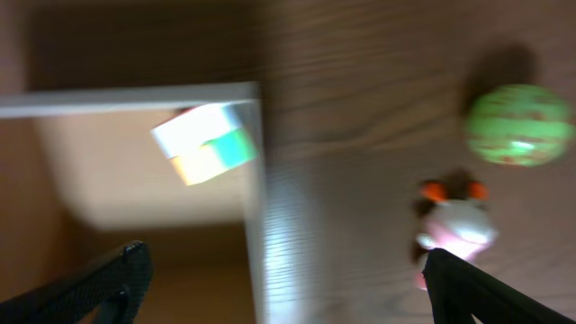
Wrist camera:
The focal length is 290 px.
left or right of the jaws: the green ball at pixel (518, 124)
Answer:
right
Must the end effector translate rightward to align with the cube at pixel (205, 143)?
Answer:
No
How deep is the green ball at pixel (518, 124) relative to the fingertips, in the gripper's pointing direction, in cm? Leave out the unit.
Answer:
13.6
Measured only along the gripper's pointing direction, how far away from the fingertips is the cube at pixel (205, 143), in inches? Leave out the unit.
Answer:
4.8
